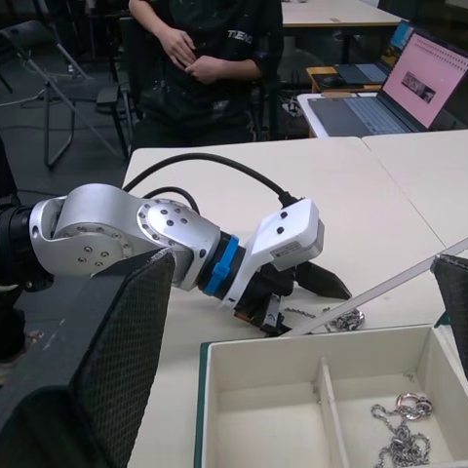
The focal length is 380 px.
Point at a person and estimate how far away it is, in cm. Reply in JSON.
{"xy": [208, 49], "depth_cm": 119.8}
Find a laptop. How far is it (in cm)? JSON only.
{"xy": [423, 82], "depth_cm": 103.5}
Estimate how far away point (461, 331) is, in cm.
9.1
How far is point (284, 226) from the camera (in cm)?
28.4
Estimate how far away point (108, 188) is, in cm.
28.0
